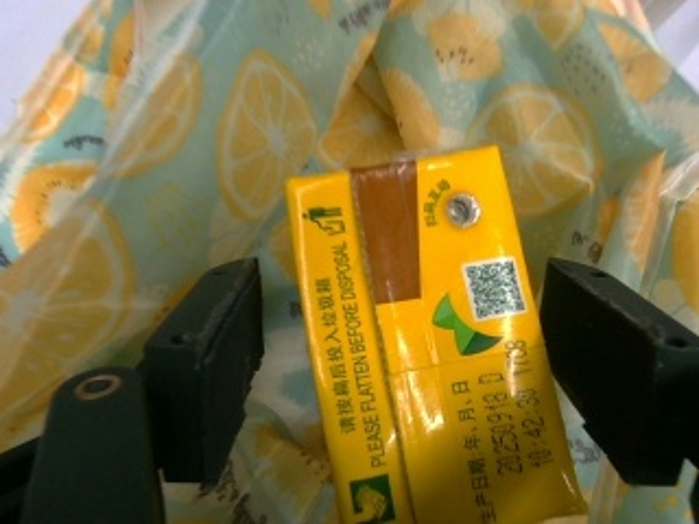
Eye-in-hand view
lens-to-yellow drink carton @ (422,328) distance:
8 cm
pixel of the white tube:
not in this picture
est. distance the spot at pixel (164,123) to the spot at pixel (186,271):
4 cm
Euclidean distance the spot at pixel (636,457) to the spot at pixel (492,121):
12 cm
